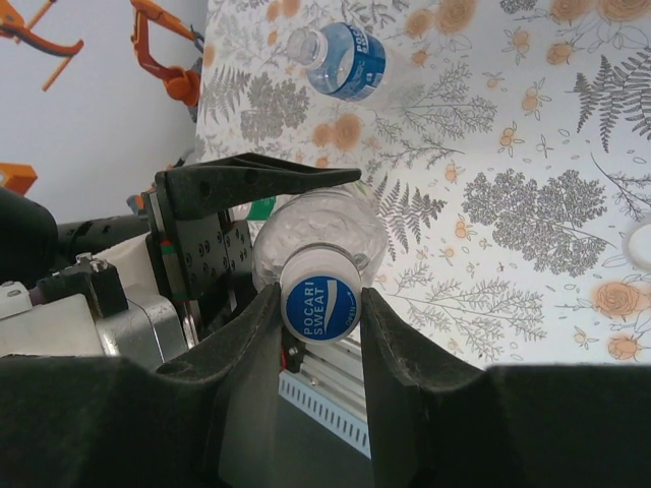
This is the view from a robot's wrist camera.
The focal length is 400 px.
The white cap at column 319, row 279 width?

1.1in

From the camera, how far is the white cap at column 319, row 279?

5.3in

